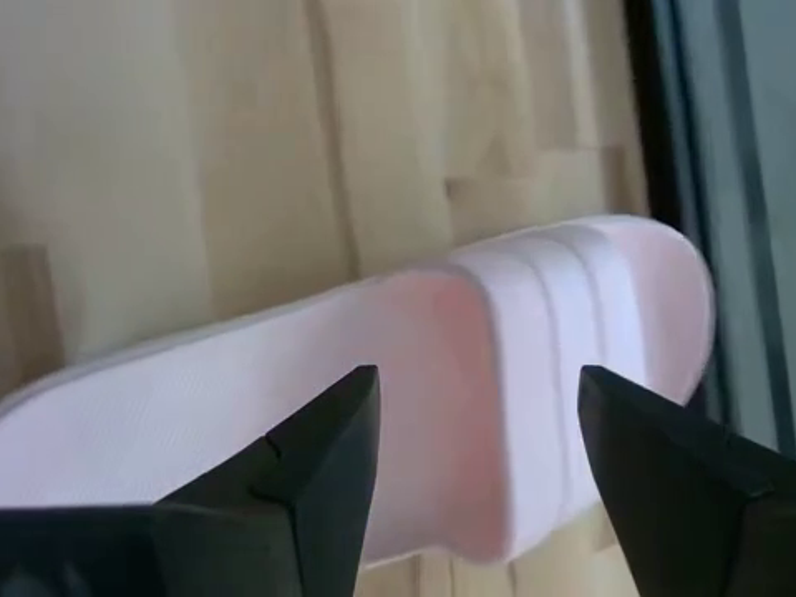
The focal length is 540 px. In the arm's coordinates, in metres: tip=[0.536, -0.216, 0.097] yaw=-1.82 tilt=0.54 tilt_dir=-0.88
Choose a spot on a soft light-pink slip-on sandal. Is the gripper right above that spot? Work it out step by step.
Soft light-pink slip-on sandal: pixel (480, 325)
Spot straight below the gripper: (416, 369)
Error right in the image ≈ 0.010 m
Error up in the image ≈ 0.013 m
Image right, in the arm's axes = (cos(yaw), sin(yaw)) = (cos(-1.82), sin(-1.82)) = (-0.247, -0.969)
Image up, in the arm's axes = (-sin(yaw), cos(yaw)) = (0.969, -0.247)
Move = error right × image right + error up × image up = 0.010 × (-0.247, -0.969) + 0.013 × (0.969, -0.247) = (0.010, -0.013) m
New position = tip + move = (0.536, -0.216) + (0.010, -0.013) = (0.546, -0.229) m
Distance to move = √(0.010² + (-0.013)²) = 0.016 m
Lined up (within 0.02 m)? 0.016 < 0.02, so yes
